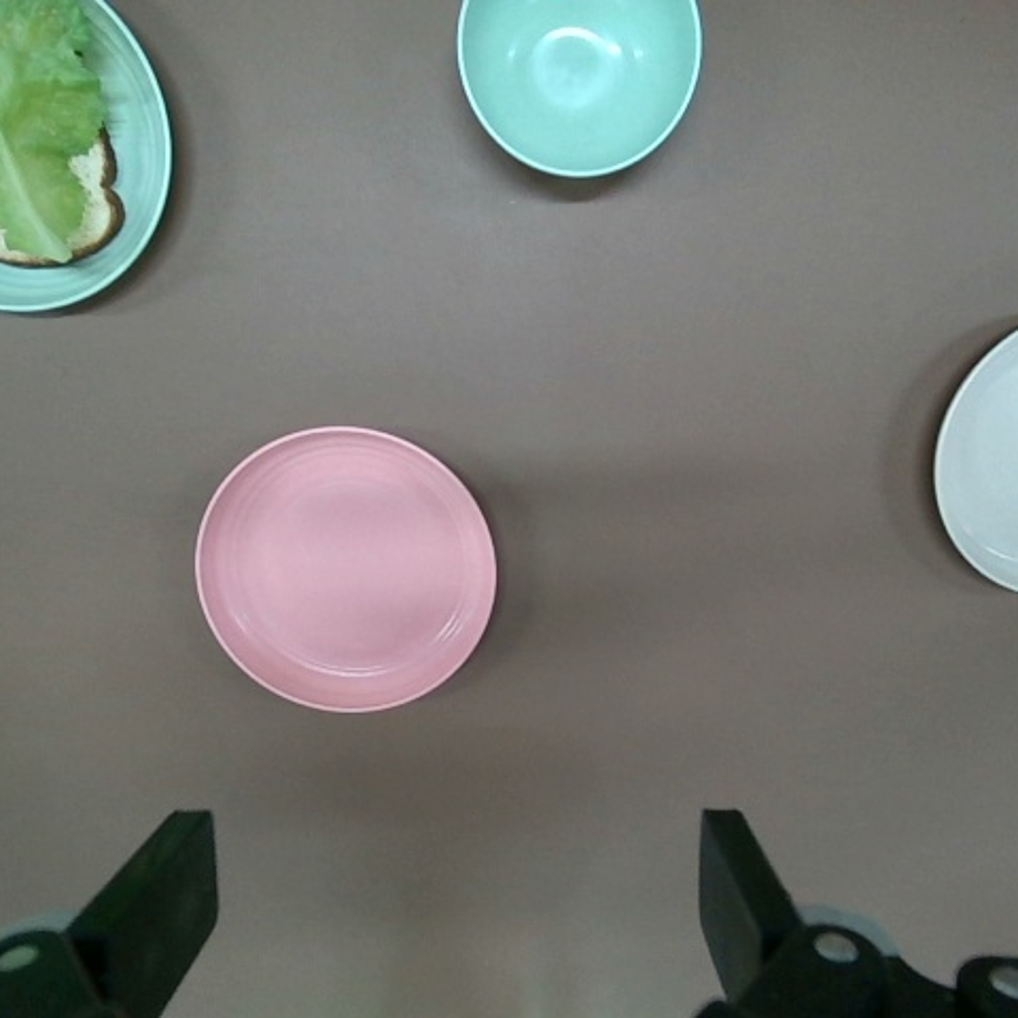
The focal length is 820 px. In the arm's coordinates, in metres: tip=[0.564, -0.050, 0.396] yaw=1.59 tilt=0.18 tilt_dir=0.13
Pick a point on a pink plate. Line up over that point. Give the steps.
Pink plate: at (346, 556)
Going straight down, the gripper lands at: (483, 456)
Gap right in the picture ≈ -0.095 m
Gap up in the picture ≈ -0.066 m
Picture right, in the arm's axes = (cos(yaw), sin(yaw)) = (cos(1.59), sin(1.59)) = (-0.019, 1.000)
Picture up, in the arm's axes = (-sin(yaw), cos(yaw)) = (-1.000, -0.019)
Move = gap right · picture right + gap up · picture up = -0.095 · (-0.019, 1.000) + (-0.066) · (-1.000, -0.019) = (0.068, -0.094) m
New position = tip + move = (0.564, -0.050) + (0.068, -0.094) = (0.632, -0.144) m
Distance to move = √(0.068² + (-0.094)²) = 0.116 m
Lined up before the move (within 0.02 m)? 0.116 ≥ 0.02, so no
